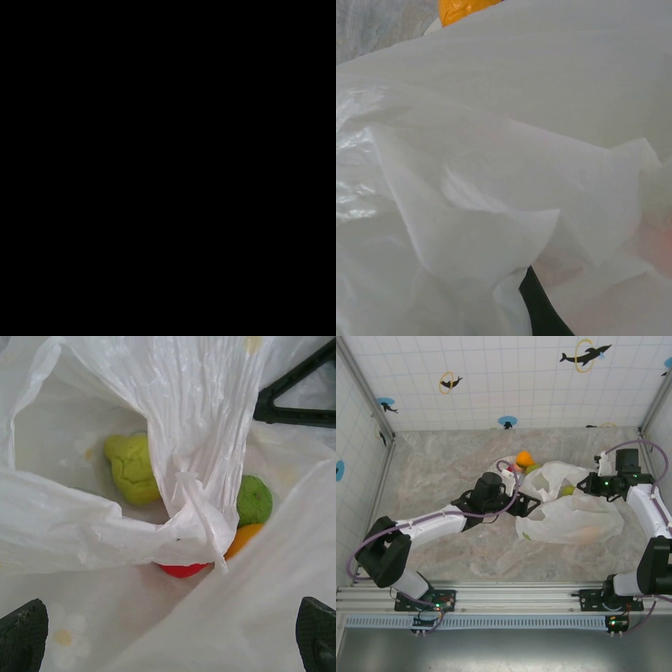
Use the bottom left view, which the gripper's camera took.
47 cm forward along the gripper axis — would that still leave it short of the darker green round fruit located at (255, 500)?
no
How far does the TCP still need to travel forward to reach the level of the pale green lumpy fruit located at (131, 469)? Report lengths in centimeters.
around 19.4 cm
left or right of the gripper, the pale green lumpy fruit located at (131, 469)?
left
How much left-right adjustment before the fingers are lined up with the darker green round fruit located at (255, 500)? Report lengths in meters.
right: 0.095 m
